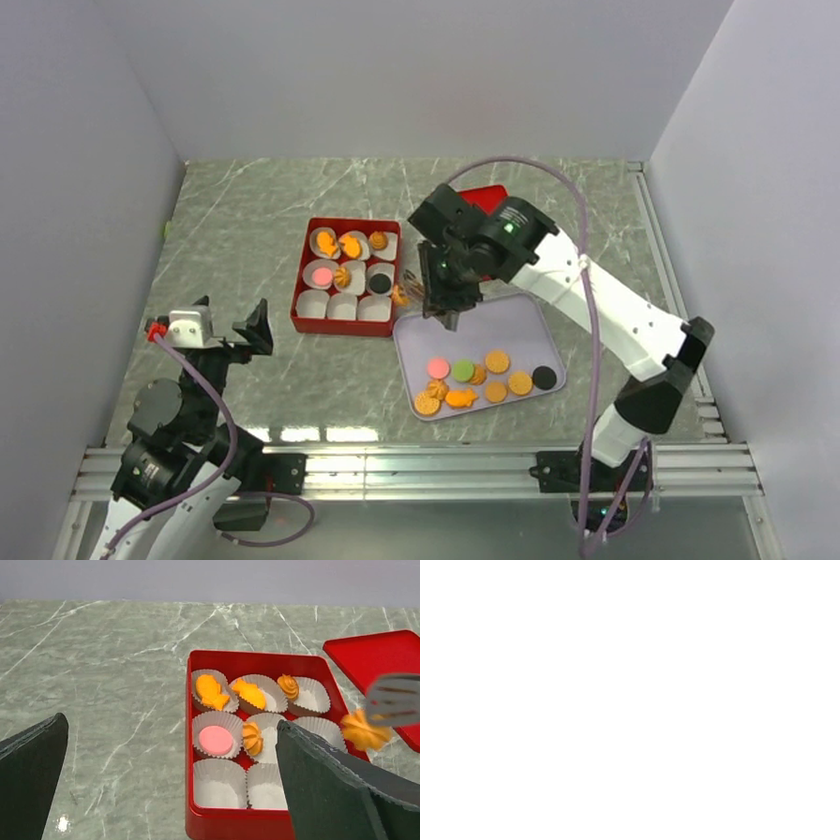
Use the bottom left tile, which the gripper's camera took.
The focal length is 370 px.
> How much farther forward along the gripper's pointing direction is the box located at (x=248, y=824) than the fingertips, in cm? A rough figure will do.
4 cm
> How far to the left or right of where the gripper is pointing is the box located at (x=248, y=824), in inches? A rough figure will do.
3 in to the right
